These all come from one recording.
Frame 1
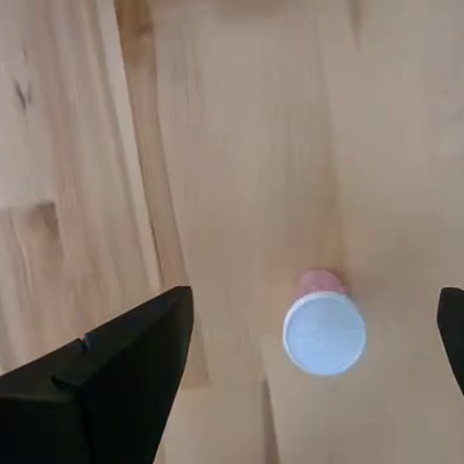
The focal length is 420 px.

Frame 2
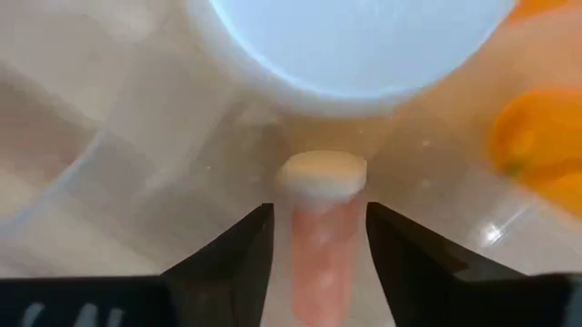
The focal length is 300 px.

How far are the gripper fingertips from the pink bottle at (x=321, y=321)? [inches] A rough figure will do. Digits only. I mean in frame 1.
1
